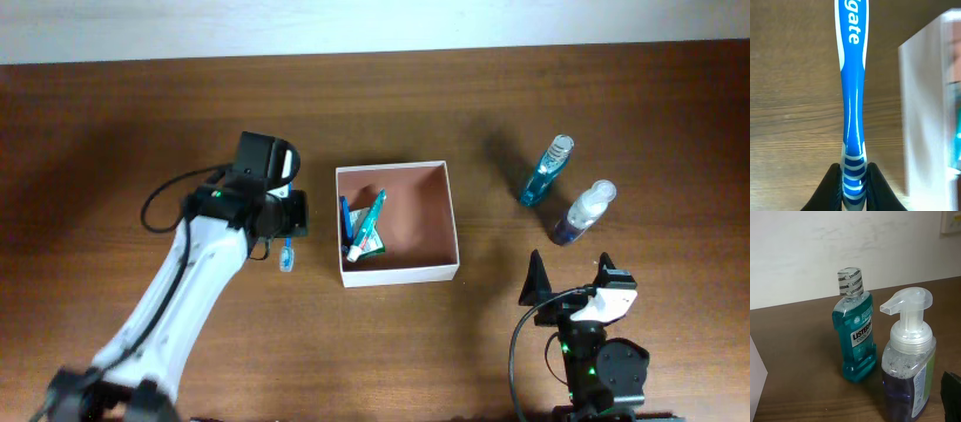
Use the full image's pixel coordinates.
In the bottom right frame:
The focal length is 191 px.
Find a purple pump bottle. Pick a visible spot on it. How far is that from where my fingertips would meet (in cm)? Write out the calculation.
Where the fingertips would meet: at (834, 385), depth: about 9.5 cm
Purple pump bottle: at (909, 369), depth: about 18.8 cm
Ahead = object depth - fingertip depth = 18.8 - 9.5 = 9.3 cm
Right of the fingertips: about 7.4 cm
Down from the fingertips: about 1.8 cm
Distance = sqrt(ahead^2 + right^2 + down^2) = sqrt(9.3^2 + 7.4^2 + 1.8^2) = 12.0 cm
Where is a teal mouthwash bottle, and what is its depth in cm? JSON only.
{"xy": [854, 328], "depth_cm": 26.0}
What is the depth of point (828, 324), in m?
0.479
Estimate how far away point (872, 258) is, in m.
0.579
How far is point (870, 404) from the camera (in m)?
0.270
